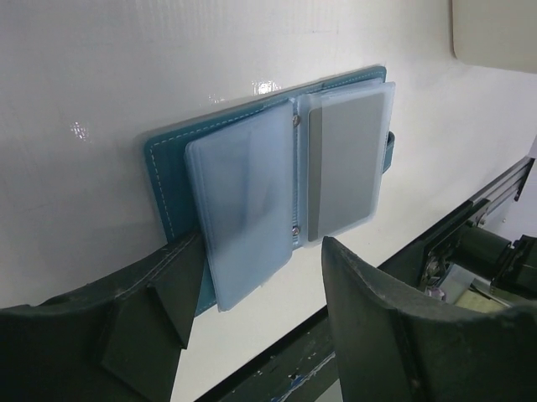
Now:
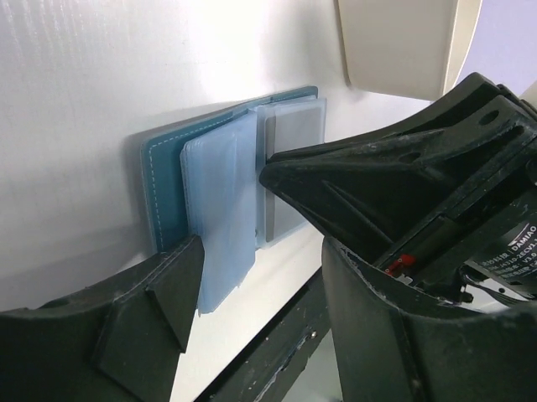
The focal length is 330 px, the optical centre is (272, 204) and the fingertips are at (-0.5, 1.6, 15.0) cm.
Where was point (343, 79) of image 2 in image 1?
[447, 49]
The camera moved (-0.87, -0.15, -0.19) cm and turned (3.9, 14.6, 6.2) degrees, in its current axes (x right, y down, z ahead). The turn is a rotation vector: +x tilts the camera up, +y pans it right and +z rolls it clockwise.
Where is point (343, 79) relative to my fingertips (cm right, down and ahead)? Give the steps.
In image 1: (447, 49)
Lens distortion: small, but there's too little parallax to triangulate reliably
Depth by eye ~ 28.1 cm
Right of the camera = (x - centre x) * depth / focal length = (343 - 272) * 28.1 / 330 = 6.0 cm
Down from the camera = (y - centre y) * depth / focal length = (79 - 204) * 28.1 / 330 = -10.6 cm
From the fingertips = (right, down, depth) - fingertips = (6.0, -10.6, 28.1) - (-0.5, 1.6, 15.0) = (6.5, -12.2, 13.1) cm
Would the fingertips close on that exact spot? no
